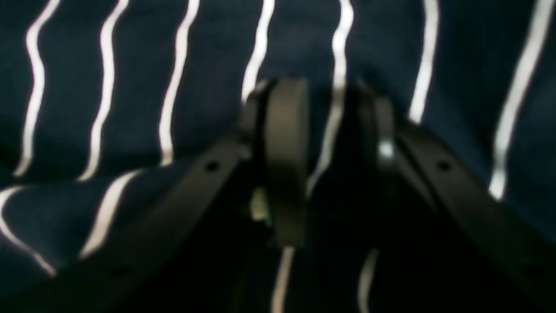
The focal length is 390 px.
Pixel [534, 83] — depth? Measure in mm.
Answer: 87 mm.
Where along the depth axis is pixel [233, 63], counting from the camera? Measure in mm.
Answer: 114 mm.
At what distance from the camera does pixel [325, 140] appear? Measure in mm.
Answer: 101 mm.
Determine the additional camera distance of pixel [59, 250] over pixel [213, 172]. Measure in mm.
Answer: 34 mm.
From the camera, how far is pixel [371, 277]? Measure in mm.
Answer: 99 mm.
what is distance of pixel [315, 83] to the camera
Measure in mm.
Answer: 104 mm.
Kindly provide the distance between pixel [213, 172] and pixel [371, 277]. Measure in mm.
Answer: 48 mm.
